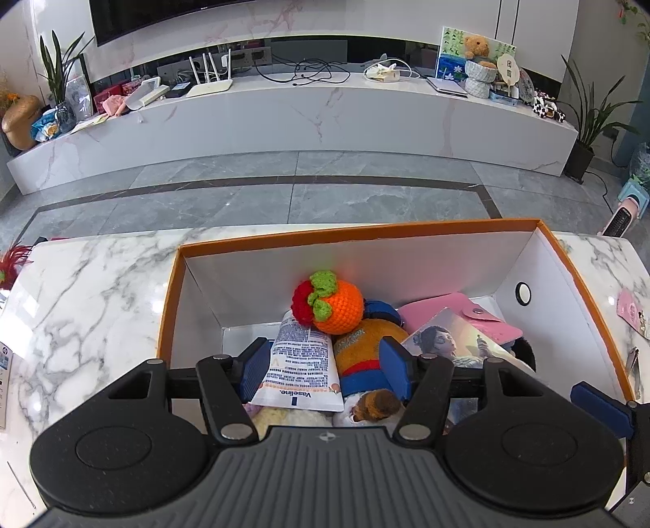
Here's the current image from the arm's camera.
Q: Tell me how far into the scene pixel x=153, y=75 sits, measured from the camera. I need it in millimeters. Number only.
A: 1114
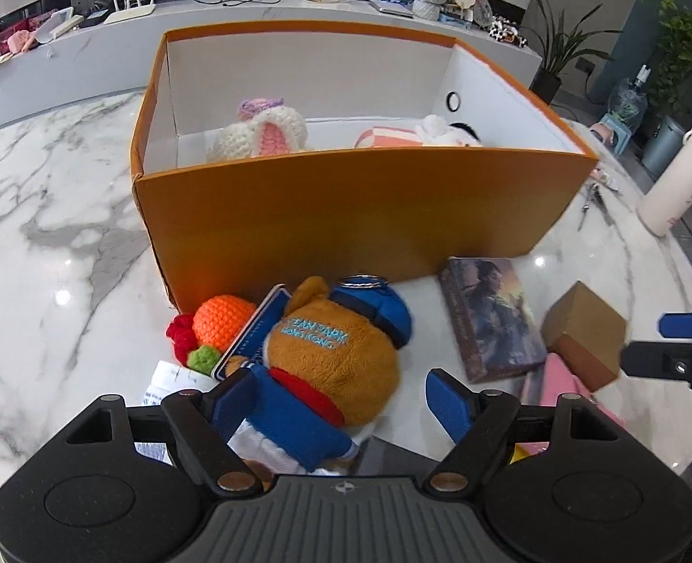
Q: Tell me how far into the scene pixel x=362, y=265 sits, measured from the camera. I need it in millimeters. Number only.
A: 217
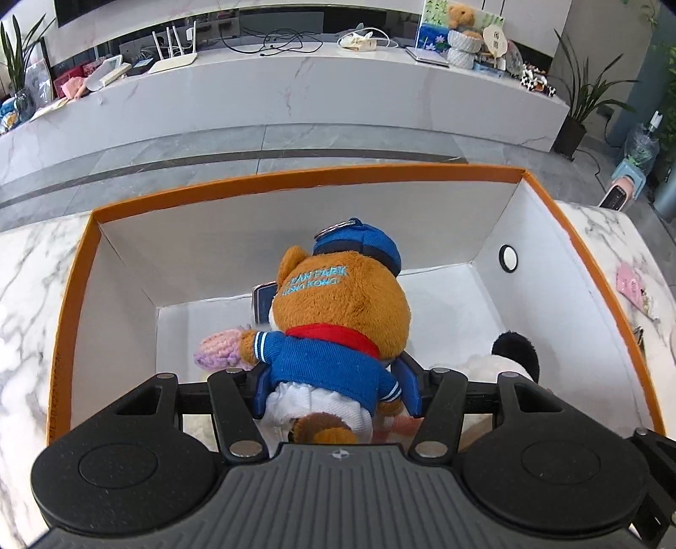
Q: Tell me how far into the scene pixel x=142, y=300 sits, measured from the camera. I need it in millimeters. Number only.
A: 201
